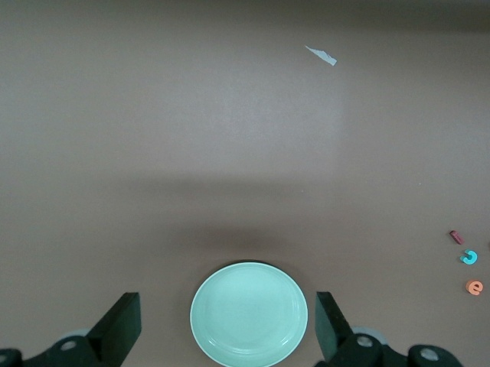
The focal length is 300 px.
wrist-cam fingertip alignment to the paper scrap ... Right by 122 millimetres; up by 245 millimetres
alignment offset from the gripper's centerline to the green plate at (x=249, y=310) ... Right by 13 millimetres; down by 183 millimetres
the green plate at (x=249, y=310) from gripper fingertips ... 384 millimetres
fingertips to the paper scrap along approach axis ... 323 millimetres
